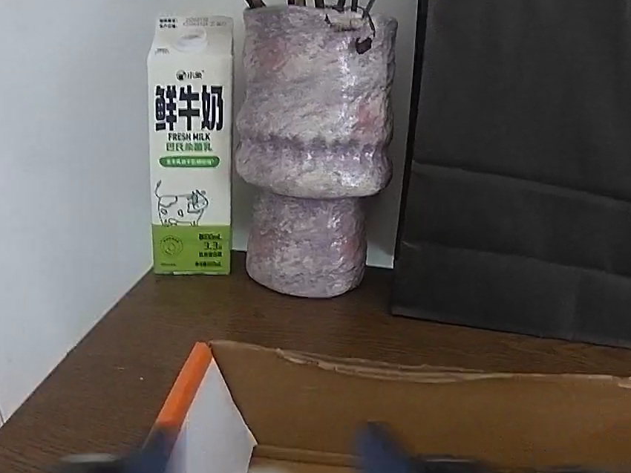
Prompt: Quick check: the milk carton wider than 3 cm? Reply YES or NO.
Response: YES

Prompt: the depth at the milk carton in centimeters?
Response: 43.4

